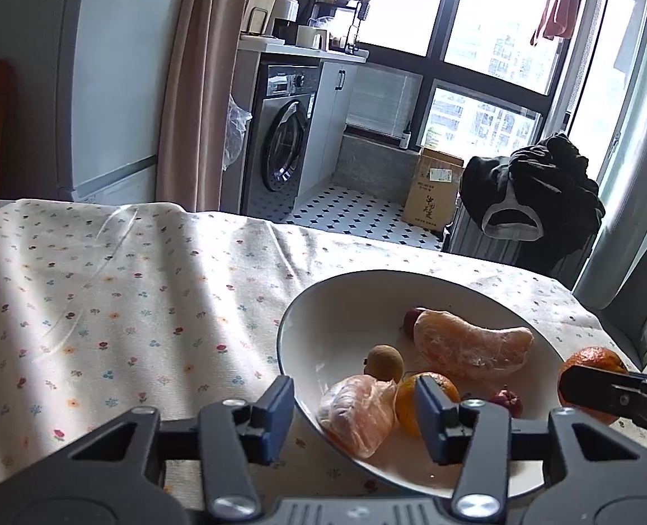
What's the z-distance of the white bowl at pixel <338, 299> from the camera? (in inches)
Roughly 11.6 inches.
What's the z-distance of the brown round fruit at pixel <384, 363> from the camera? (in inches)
Roughly 9.8 inches.
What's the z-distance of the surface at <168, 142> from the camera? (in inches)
Roughly 41.9 inches.
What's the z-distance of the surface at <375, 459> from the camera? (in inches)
Roughly 7.7 inches.
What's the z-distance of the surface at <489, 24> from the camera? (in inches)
Roughly 84.7 inches.
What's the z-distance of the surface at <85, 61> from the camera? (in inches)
Roughly 27.5 inches.
